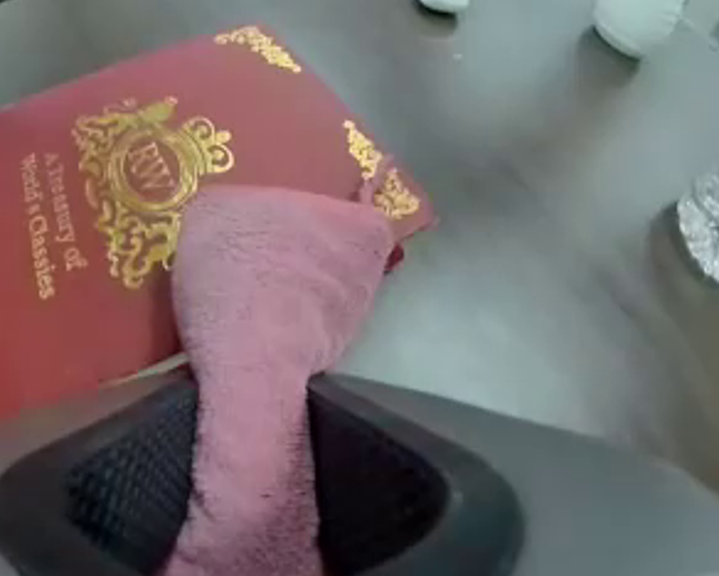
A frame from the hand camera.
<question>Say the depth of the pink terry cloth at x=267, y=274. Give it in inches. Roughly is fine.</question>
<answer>4 inches</answer>
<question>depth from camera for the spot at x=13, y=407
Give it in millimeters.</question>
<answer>95 millimeters</answer>
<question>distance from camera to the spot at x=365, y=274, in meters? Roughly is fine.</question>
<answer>0.12 meters</answer>
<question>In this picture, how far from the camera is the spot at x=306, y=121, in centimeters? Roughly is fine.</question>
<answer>16 centimeters</answer>
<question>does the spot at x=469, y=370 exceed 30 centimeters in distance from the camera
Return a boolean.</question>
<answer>false</answer>
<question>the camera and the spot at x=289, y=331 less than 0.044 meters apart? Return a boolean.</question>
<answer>false</answer>
